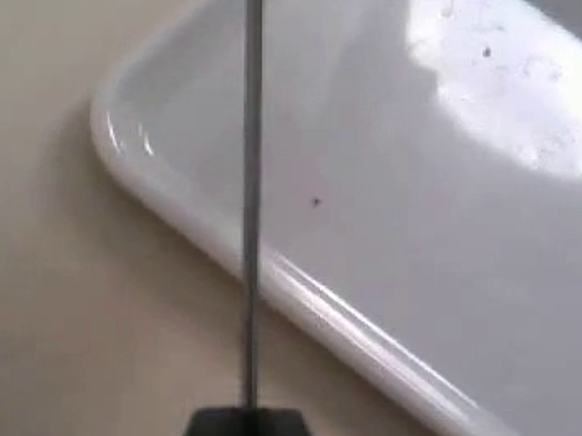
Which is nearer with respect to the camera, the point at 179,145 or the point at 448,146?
the point at 179,145

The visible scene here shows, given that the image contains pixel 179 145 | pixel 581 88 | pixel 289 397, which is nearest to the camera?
pixel 289 397

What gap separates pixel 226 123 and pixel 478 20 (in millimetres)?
114

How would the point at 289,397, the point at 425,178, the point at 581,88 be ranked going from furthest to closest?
the point at 581,88 > the point at 425,178 > the point at 289,397

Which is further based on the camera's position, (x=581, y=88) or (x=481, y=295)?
(x=581, y=88)

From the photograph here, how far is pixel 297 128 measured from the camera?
0.891 feet

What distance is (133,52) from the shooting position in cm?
26.0

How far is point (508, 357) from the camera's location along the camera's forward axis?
254mm

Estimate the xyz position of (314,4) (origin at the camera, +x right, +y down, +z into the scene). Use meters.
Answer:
(0.008, -0.077, 0.300)

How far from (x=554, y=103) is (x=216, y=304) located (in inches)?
6.06

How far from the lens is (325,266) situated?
0.251m

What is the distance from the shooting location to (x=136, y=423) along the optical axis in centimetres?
21.3

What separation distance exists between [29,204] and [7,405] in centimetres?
5.9

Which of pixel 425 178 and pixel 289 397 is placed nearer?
pixel 289 397

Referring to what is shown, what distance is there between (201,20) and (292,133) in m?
0.050

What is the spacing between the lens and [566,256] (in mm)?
278

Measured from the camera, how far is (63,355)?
216mm

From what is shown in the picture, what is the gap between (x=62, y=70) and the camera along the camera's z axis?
25.9cm

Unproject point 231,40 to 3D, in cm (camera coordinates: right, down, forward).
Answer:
(-2.1, -6.1, 28.2)

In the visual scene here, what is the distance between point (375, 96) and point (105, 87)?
0.094 meters

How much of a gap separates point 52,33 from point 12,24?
0.50 inches

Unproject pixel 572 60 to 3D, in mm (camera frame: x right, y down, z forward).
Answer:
(106, -59, 321)

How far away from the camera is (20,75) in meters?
0.254
